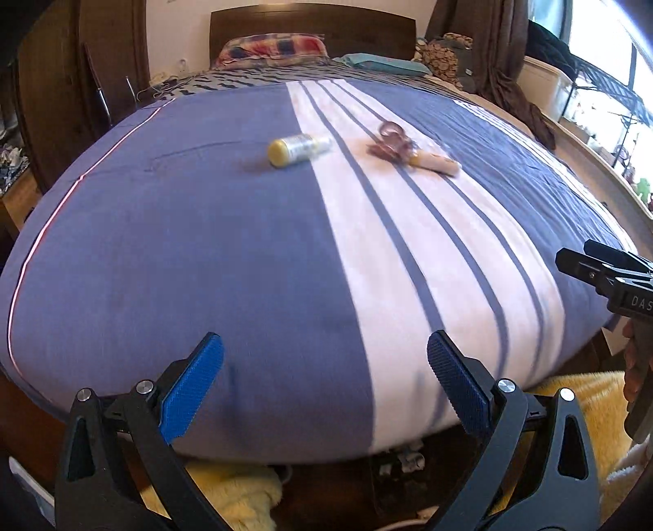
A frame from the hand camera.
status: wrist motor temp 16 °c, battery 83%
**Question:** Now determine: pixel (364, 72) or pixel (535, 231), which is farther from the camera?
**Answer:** pixel (364, 72)

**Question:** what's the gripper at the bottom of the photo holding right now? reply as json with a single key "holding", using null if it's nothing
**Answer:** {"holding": null}

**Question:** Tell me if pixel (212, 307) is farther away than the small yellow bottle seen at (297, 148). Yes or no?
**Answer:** no

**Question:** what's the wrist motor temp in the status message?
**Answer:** the wrist motor temp is 16 °c.

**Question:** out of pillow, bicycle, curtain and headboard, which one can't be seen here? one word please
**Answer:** bicycle

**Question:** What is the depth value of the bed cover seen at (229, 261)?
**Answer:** approx. 16.8 cm

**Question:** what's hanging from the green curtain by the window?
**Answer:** the curtain by the window is brown, not green, and nothing is clearly hanging from it.

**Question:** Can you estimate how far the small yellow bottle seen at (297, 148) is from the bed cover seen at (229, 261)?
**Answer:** approx. 15.0 cm

